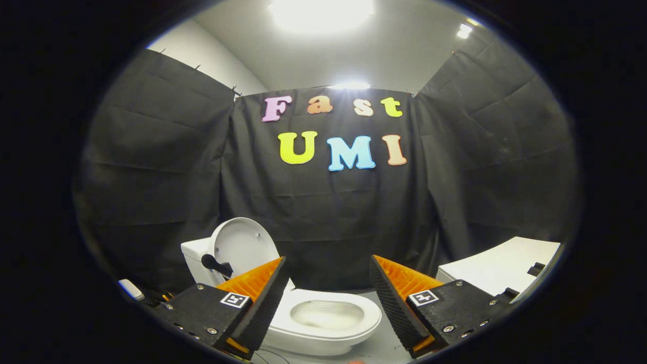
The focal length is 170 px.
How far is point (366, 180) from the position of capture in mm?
1343

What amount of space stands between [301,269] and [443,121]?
1.756 m

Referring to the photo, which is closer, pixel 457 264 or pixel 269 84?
pixel 457 264

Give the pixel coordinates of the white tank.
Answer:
(194, 261)

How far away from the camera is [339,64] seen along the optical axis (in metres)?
2.551

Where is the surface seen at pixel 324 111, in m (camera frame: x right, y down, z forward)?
(0.006, -0.808, 1.572)

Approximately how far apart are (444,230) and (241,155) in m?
1.700

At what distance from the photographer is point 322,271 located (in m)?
1.137

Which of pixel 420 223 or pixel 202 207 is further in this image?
pixel 420 223

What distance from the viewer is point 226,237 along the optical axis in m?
0.480

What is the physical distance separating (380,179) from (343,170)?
1.069 ft

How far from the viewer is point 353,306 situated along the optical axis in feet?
1.495

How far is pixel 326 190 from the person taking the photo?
4.346ft

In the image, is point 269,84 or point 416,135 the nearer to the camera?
point 416,135

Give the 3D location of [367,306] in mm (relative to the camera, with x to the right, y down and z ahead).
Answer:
(150, 503, 429)

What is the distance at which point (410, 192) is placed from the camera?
1304mm

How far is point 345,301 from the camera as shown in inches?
18.72

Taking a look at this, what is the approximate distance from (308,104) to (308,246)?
5.029 feet
